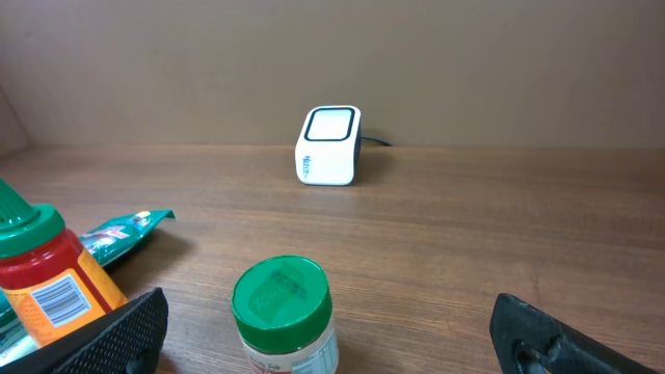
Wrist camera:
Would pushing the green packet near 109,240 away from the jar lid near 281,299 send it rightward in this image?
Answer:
no
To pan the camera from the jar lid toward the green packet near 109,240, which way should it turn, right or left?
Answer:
left
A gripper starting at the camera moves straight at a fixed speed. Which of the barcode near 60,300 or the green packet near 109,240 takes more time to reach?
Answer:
the green packet
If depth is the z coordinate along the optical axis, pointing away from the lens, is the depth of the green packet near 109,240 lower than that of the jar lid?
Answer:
no
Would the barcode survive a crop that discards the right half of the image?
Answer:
yes
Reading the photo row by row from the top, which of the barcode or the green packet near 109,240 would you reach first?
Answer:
the green packet
